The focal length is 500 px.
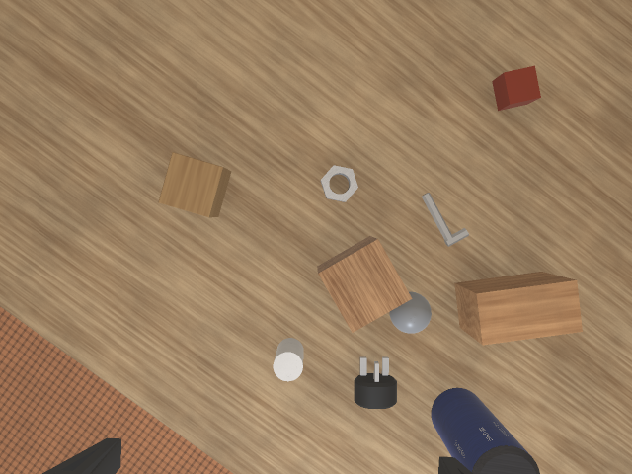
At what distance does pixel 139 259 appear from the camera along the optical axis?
49.6cm

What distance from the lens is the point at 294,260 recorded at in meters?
0.498

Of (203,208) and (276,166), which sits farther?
(276,166)

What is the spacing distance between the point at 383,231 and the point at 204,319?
0.655 feet

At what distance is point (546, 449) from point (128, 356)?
43.5 cm

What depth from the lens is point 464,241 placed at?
49.8 centimetres

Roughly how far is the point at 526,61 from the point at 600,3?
0.092 m

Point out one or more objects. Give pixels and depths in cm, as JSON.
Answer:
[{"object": "nut", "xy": [345, 173], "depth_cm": 47.7}, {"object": "block", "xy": [195, 186], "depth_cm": 44.6}, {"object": "cube", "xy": [363, 282], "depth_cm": 43.8}, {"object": "can", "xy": [478, 435], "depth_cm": 40.0}, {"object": "ball", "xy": [412, 314], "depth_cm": 46.1}, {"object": "charger", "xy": [375, 386], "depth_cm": 46.9}]

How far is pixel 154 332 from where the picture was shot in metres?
0.500

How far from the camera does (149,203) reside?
0.494 meters

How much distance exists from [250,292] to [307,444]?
0.166 meters

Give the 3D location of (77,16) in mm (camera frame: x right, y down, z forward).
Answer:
(-232, -215, 484)

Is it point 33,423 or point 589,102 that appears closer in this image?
point 589,102

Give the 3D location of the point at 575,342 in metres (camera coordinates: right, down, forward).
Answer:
(0.263, 0.107, 0.504)

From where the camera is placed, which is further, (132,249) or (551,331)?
(132,249)

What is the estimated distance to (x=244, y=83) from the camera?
48.9 centimetres

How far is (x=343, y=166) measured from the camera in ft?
1.620

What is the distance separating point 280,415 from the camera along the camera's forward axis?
50.5 centimetres
